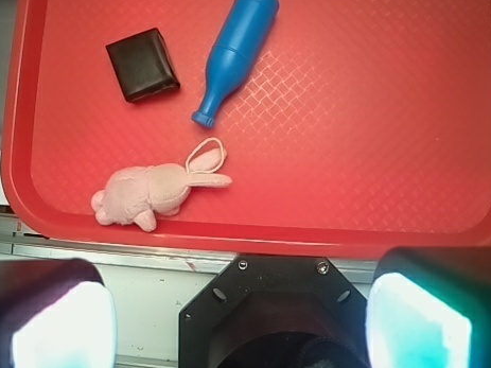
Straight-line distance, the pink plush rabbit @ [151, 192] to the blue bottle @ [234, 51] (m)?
That's roughly 0.125 meters.
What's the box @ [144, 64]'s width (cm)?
Roughly 4.4 centimeters.
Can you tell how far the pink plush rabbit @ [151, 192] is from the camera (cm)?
Roughly 25.9 centimeters from the viewpoint.
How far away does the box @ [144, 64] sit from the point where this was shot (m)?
That's 0.279 meters.
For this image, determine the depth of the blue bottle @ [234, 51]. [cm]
Roughly 27.0 centimeters from the viewpoint.
